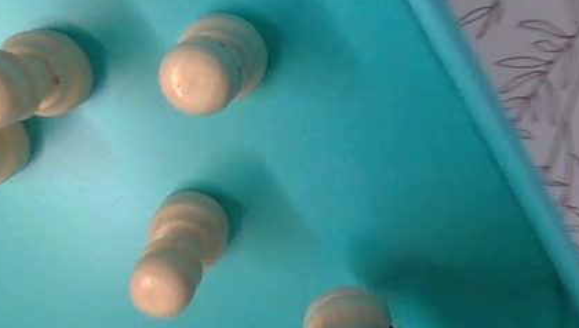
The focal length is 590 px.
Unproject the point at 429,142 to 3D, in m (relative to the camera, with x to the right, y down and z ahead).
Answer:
(0.028, -0.004, 0.115)

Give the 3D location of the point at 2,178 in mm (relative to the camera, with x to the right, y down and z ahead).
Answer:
(-55, 3, 118)

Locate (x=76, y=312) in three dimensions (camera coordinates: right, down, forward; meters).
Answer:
(-0.046, 0.032, 0.134)

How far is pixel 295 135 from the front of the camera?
0.117m

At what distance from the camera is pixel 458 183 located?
11.7 cm

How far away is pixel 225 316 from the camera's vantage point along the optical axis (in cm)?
13.1

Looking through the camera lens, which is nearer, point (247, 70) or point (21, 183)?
point (247, 70)

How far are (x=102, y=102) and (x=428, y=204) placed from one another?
2.65 inches

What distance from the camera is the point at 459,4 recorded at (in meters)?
0.109

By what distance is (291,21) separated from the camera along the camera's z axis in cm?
11.0

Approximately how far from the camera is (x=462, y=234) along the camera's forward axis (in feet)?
0.396

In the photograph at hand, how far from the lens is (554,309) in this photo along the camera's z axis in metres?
0.125

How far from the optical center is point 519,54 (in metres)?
0.111

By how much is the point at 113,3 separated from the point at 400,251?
74mm

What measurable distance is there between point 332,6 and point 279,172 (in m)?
0.034

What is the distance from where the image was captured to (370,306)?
10.4 cm

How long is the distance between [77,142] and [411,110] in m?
0.066

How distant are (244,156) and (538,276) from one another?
0.067m

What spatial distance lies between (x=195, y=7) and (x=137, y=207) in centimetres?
4.2

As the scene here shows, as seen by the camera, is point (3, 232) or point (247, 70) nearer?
point (247, 70)
